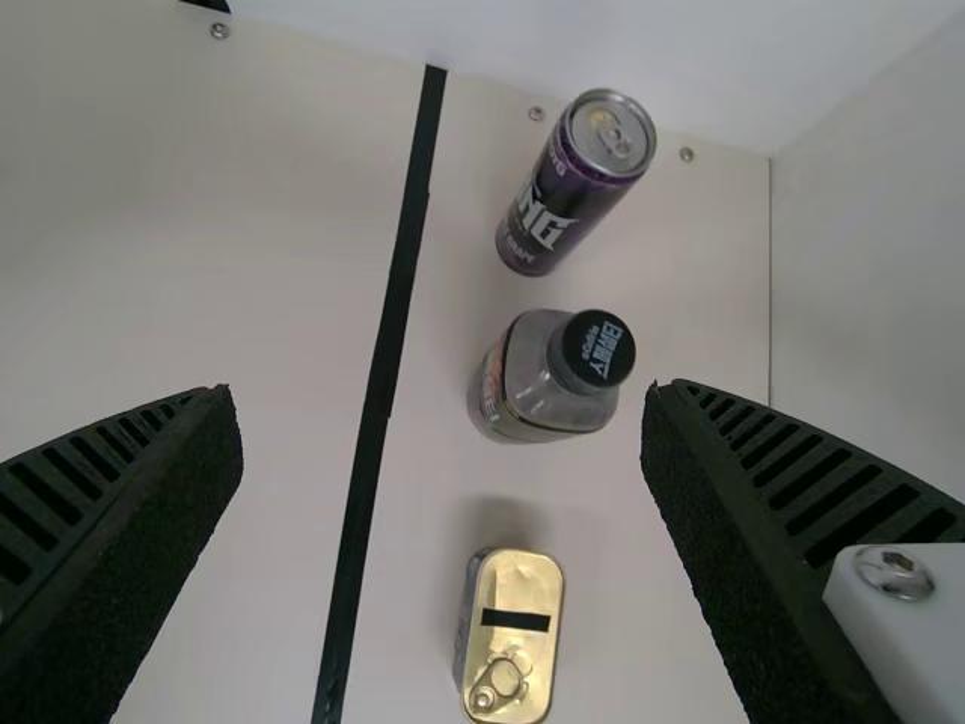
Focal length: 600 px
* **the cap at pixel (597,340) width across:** 3.7 centimetres
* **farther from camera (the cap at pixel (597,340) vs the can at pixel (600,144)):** the can
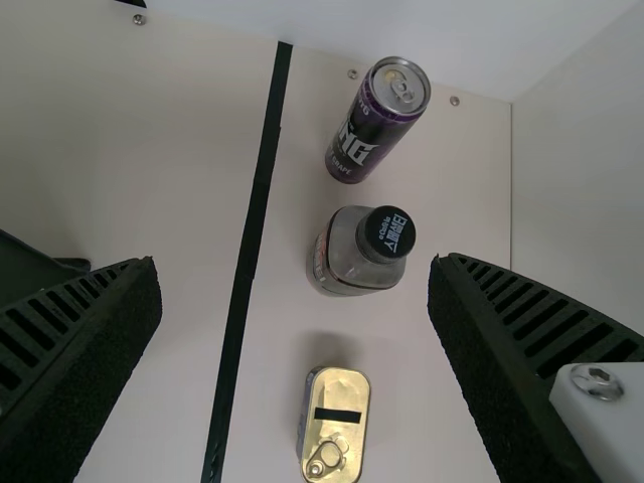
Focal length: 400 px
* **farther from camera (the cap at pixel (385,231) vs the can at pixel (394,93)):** the can
